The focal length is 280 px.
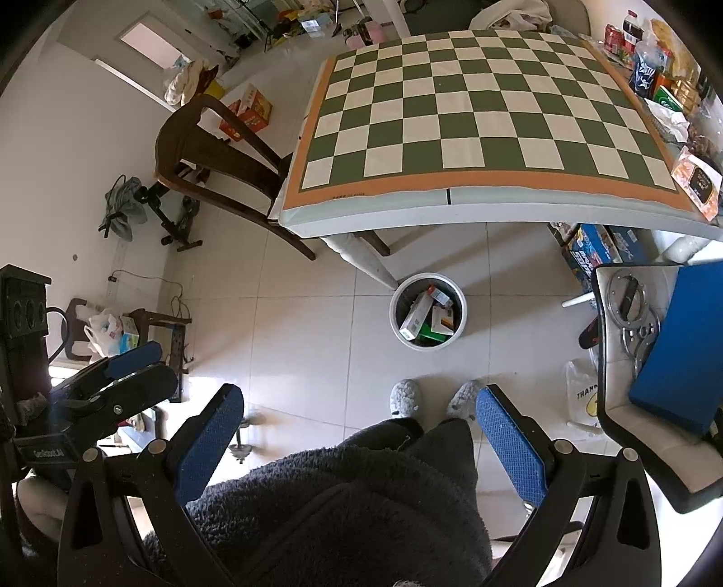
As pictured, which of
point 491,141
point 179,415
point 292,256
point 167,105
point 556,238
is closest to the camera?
point 491,141

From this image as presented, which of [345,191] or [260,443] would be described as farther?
[260,443]

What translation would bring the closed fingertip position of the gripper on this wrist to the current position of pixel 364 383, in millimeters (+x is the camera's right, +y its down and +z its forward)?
(19, 300, 1048)

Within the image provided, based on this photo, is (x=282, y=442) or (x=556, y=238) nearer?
(x=556, y=238)

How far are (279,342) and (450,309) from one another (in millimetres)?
871

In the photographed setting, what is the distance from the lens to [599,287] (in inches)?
20.69

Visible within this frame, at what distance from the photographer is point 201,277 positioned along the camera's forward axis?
1773mm

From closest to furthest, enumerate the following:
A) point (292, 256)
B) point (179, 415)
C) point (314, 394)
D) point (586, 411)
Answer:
point (586, 411) → point (314, 394) → point (292, 256) → point (179, 415)

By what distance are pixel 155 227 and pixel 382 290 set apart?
1911 mm

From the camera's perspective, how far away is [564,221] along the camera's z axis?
0.397 m

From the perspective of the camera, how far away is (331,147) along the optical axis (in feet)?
1.777

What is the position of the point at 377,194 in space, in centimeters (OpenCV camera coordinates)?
(3.2, -19.9, 47.1)

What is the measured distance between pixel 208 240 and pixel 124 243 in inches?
27.76

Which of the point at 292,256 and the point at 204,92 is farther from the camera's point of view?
the point at 204,92

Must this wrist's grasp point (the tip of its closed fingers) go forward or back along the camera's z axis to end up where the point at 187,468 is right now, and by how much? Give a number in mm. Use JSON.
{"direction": "back", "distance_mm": 47}

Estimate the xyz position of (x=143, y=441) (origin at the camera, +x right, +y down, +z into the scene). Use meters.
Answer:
(-1.946, 1.223, 1.713)

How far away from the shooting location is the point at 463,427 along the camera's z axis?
2.614ft

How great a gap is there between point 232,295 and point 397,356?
108.7cm

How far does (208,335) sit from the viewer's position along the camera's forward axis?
1628 mm

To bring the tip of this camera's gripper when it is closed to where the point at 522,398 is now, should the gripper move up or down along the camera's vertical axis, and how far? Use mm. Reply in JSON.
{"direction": "down", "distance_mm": 328}

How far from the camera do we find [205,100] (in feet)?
2.245

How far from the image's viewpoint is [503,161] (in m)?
0.391

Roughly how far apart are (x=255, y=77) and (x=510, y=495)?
424.4 centimetres

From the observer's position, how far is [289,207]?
54.8cm

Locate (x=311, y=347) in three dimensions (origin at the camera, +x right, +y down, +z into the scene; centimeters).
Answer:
(-23.5, 19.6, 131.3)

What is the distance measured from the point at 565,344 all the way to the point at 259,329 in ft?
4.867

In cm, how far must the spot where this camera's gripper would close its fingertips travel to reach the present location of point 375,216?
41.5
